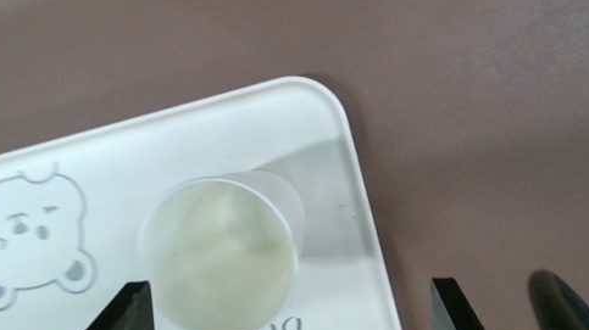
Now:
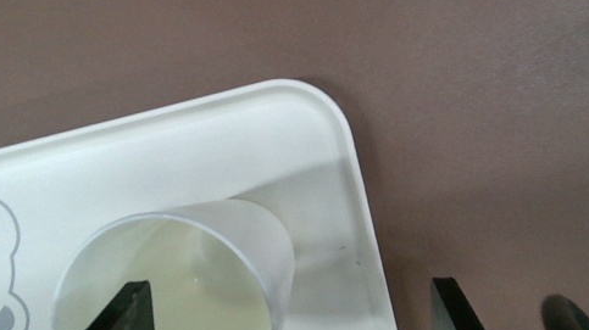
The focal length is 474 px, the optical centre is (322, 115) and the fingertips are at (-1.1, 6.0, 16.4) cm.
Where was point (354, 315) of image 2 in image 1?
[351, 257]
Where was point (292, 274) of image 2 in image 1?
[303, 228]
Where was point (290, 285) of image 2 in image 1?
[302, 233]
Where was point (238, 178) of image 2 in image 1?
[258, 154]
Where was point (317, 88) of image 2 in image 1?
[319, 82]
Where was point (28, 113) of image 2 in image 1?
[87, 108]
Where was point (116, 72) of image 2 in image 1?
[157, 73]
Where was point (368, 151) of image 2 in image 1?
[361, 131]
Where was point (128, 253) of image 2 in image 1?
[182, 211]
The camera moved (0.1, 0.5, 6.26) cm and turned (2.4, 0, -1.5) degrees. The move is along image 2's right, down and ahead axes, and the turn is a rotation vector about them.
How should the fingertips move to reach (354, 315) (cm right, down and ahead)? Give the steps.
In image 1: (351, 257)
Lens distortion: small
With the camera's turn undone = (351, 257) rotated by (-2.4, 0, 1.5) degrees = (347, 280)
Disparity in y = 280 - 315 = -35 px
Pixels from centre = 280 - 115 = 165 px
Depth = (focal length * move down - pixels from centre * move ahead) / disparity = (474 * 0.5 - 165 * 6.26) / (-35) = (237 - 1032.9) / (-35) = -795.9 / (-35) = 22.7 cm
Right of the camera = (x - centre x) * depth / focal length = (354 - 322) * 22.7 / 474 = 1.5 cm
Down from the camera = (y - centre y) * depth / focal length = (315 - 115) * 22.7 / 474 = 9.6 cm
From the fingertips = (right, down, depth) - fingertips = (1.5, 9.6, 22.7) - (-1.1, 6.0, 16.4) = (2.6, 3.6, 6.3) cm
Would closing now pinch that exact spot? no
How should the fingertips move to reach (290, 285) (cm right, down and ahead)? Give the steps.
In image 1: (302, 233)
Lens distortion: small
With the camera's turn undone = (302, 233) rotated by (-2.4, 0, 1.5) degrees = (298, 254)
Disparity in y = 254 - 285 = -31 px
Pixels from centre = 254 - 115 = 139 px
Depth = (focal length * move down - pixels from centre * move ahead) / disparity = (474 * 0.5 - 139 * 6.26) / (-31) = (237 - 870.14) / (-31) = -633.14 / (-31) = 20.4 cm
Right of the camera = (x - centre x) * depth / focal length = (290 - 322) * 20.4 / 474 = -1.4 cm
Down from the camera = (y - centre y) * depth / focal length = (285 - 115) * 20.4 / 474 = 7.3 cm
From the fingertips = (right, down, depth) - fingertips = (-1.4, 7.3, 20.4) - (-1.1, 6.0, 16.4) = (-0.3, 1.3, 4.0) cm
Would closing now pinch that exact spot? no
